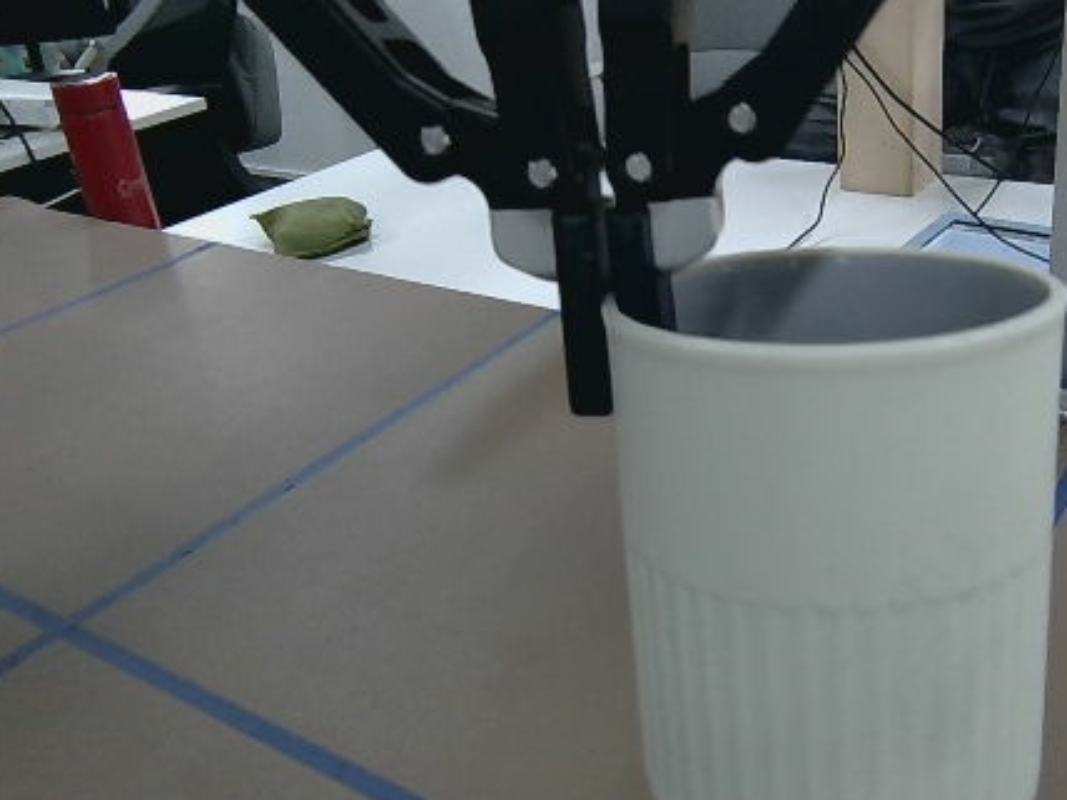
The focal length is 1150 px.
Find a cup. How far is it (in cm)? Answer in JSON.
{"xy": [836, 437], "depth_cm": 18.1}
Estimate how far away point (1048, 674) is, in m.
0.485
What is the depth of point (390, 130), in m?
0.206
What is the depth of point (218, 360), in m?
0.831
